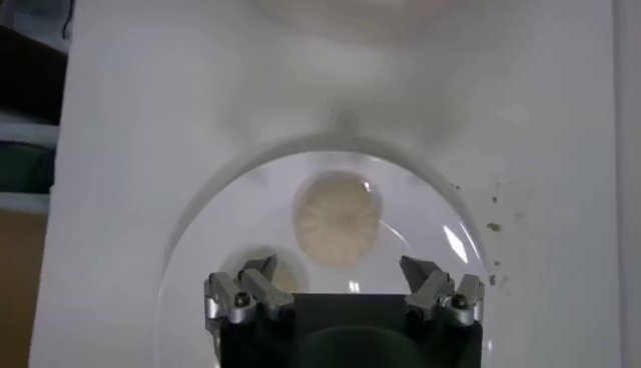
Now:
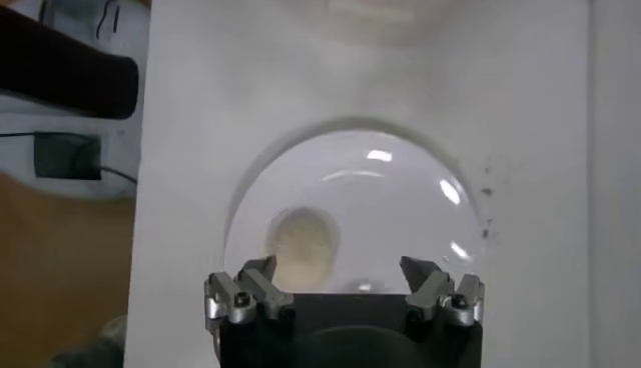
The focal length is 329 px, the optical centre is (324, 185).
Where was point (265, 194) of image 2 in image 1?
[215, 228]
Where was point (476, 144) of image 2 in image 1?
[480, 168]
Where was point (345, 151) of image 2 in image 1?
[318, 175]
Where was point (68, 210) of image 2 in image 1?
[30, 225]
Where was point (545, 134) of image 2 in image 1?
[563, 158]
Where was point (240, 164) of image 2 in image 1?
[187, 189]
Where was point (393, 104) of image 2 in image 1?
[380, 118]
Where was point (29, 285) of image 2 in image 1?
out of view
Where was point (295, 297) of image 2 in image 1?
on the gripper
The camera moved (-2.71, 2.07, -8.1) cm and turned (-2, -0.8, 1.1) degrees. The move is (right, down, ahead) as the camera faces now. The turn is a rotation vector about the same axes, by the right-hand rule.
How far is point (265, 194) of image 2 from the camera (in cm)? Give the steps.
Match in image 1: (215, 228)
Lens distortion: small
Corrected for the turn = (215, 228) rotated by (2, 0.8, -1.1) degrees = (221, 218)
Parallax in x = 221 − 265 = -44 px
Pixels from centre = 221 − 324 = -103 px
Depth = (focal length × move right − pixels from centre × move ahead) / parallax = (329 × (-2.71) − (-103) × (-8.1)) / (-44) = (-891.59 − 834.3) / (-44) = -1725.89 / (-44) = 39.2 cm
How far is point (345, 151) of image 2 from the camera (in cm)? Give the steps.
Match in image 1: (318, 175)
Lens distortion: small
Corrected for the turn = (318, 175) rotated by (2, 0.8, -1.1) degrees = (322, 164)
Parallax in x = 322 − 345 = -23 px
Pixels from centre = 322 − 324 = -2 px
Depth = (focal length × move right − pixels from centre × move ahead) / parallax = (329 × (-2.71) − (-2) × (-8.1)) / (-23) = (-891.59 − 16.2) / (-23) = -907.79 / (-23) = 39.5 cm
